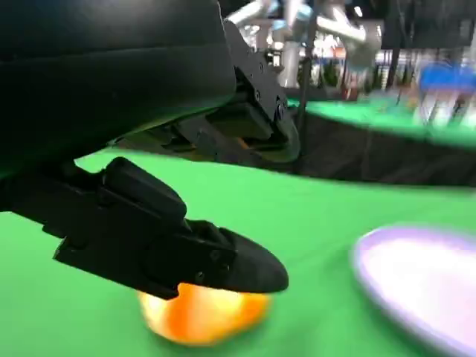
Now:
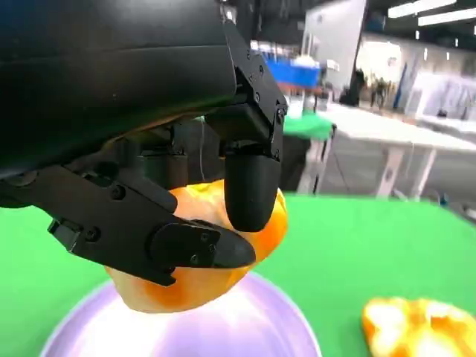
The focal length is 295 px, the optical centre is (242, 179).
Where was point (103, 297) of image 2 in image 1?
[368, 242]
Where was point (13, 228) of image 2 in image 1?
[264, 193]
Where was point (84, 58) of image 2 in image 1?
on the gripper
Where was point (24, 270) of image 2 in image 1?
[289, 219]
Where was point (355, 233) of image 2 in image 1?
out of view
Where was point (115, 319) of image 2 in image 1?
[379, 259]
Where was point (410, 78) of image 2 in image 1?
out of view
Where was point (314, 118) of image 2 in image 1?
out of view
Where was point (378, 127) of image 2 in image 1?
out of view
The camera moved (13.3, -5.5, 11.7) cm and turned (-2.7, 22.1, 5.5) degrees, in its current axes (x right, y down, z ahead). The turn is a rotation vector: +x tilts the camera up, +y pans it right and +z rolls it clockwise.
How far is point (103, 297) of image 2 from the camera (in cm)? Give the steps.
Match in image 1: (368, 242)
Lens distortion: small
Without the rotation = (368, 242) rotated by (2.7, -22.1, -5.5) degrees = (251, 217)
Shift in x = 251 - 103 = 148 px
Pixels from centre = 251 - 242 = 9 px
Depth = (focal length × move right - pixels from centre × move ahead) / shift = (295 × 13.3 - 9 × 11.7) / 148 = (3923.5 - 105.3) / 148 = 3818.2 / 148 = 25.8 cm
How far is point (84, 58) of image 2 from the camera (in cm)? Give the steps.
Match in image 1: it moves with the camera, so can't triangulate
Depth by eye ≈ 5.8 cm
